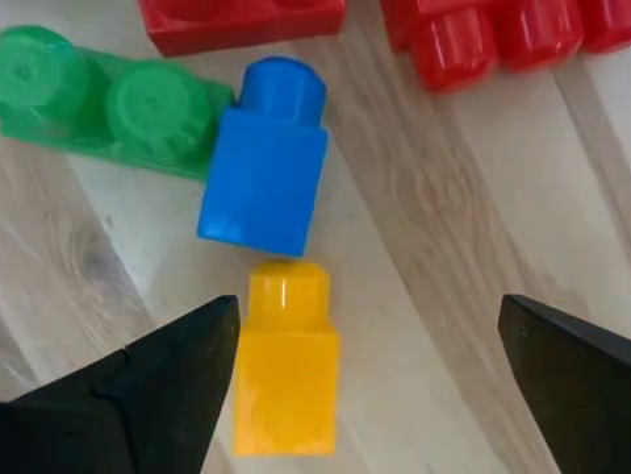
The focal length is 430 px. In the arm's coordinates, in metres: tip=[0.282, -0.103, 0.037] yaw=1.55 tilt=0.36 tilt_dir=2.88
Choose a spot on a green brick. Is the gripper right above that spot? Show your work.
Green brick: pixel (99, 98)
Going straight down, the gripper lands at: (353, 292)
Gap right in the image ≈ -0.074 m
Gap up in the image ≈ 0.058 m
Image right, in the arm's axes = (cos(yaw), sin(yaw)) = (cos(1.55), sin(1.55)) = (0.021, 1.000)
Image up, in the arm's axes = (-sin(yaw), cos(yaw)) = (-1.000, 0.021)
Move = gap right × image right + gap up × image up = -0.074 × (0.021, 1.000) + 0.058 × (-1.000, 0.021) = (-0.060, -0.073) m
New position = tip + move = (0.282, -0.103) + (-0.060, -0.073) = (0.222, -0.176) m
Length of the move = √((-0.060)² + (-0.073)²) = 0.094 m
Lined up (within 0.02 m)? 0.094 ≥ 0.02, so no
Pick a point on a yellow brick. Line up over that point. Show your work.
Yellow brick: pixel (287, 356)
Going straight down, the gripper lands at: (353, 292)
Gap right in the image ≈ -0.024 m
Gap up in the image ≈ -0.014 m
Image right, in the arm's axes = (cos(yaw), sin(yaw)) = (cos(1.55), sin(1.55)) = (0.021, 1.000)
Image up, in the arm's axes = (-sin(yaw), cos(yaw)) = (-1.000, 0.021)
Move = gap right × image right + gap up × image up = -0.024 × (0.021, 1.000) + (-0.014) × (-1.000, 0.021) = (0.013, -0.024) m
New position = tip + move = (0.282, -0.103) + (0.013, -0.024) = (0.295, -0.127) m
Length of the move = √(0.013² + (-0.024)²) = 0.027 m
Lined up already (within 0.02 m)? 0.027 ≥ 0.02, so no
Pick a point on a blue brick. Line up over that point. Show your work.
Blue brick: pixel (264, 157)
Going straight down, the gripper lands at: (353, 292)
Gap right in the image ≈ -0.030 m
Gap up in the image ≈ 0.042 m
Image right, in the arm's axes = (cos(yaw), sin(yaw)) = (cos(1.55), sin(1.55)) = (0.021, 1.000)
Image up, in the arm's axes = (-sin(yaw), cos(yaw)) = (-1.000, 0.021)
Move = gap right × image right + gap up × image up = -0.030 × (0.021, 1.000) + 0.042 × (-1.000, 0.021) = (-0.043, -0.029) m
New position = tip + move = (0.282, -0.103) + (-0.043, -0.029) = (0.239, -0.132) m
Length of the move = √((-0.043)² + (-0.029)²) = 0.052 m
Lined up already (within 0.02 m)? 0.052 ≥ 0.02, so no
